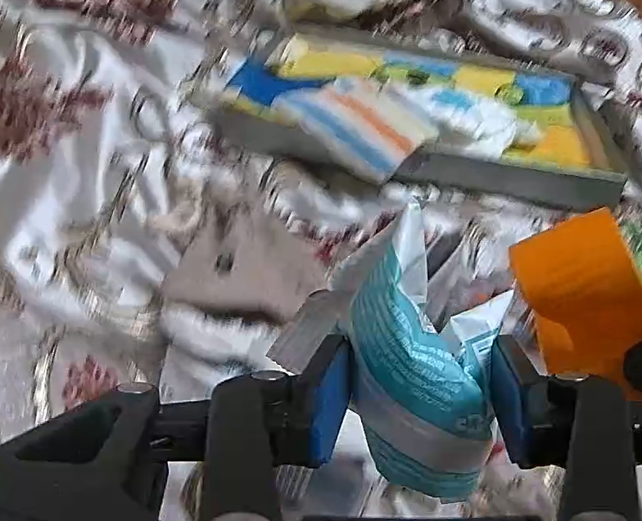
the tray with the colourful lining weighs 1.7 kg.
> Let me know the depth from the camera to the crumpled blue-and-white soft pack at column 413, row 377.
The depth is 12.9 centimeters.
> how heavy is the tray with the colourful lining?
1.7 kg
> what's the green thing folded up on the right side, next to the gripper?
the folded-looking thing on the right is actually orange, not green.
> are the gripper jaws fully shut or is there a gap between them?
they're partly open, with a crinkly teal and white packet between them.
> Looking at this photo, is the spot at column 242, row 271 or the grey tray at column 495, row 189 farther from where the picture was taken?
The grey tray, it's more distant.
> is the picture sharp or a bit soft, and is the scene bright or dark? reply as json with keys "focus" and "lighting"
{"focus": "a bit soft", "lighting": "bright"}
